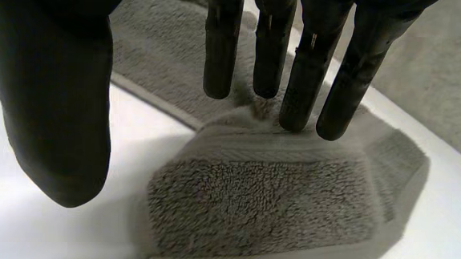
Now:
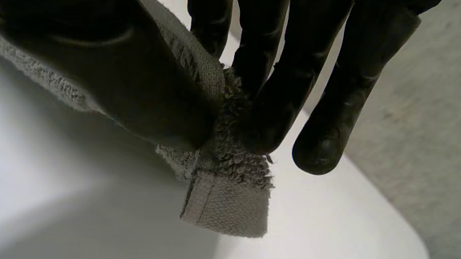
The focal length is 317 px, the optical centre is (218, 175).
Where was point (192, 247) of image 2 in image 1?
out of view
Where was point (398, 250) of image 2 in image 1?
out of view
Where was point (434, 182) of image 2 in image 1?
out of view
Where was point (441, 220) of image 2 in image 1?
out of view
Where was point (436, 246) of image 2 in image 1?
out of view
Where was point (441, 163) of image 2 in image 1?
out of view
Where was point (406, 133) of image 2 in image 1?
out of view
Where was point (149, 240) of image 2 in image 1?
out of view
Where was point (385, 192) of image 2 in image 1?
out of view
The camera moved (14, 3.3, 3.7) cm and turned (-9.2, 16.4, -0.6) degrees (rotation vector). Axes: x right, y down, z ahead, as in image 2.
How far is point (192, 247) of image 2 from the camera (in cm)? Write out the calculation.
Same point in image 1: out of view, so can't triangulate
Depth by eye ~ 21.8 cm
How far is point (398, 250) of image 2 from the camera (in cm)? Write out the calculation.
Same point in image 1: out of view, so can't triangulate
Depth by eye ~ 48.3 cm
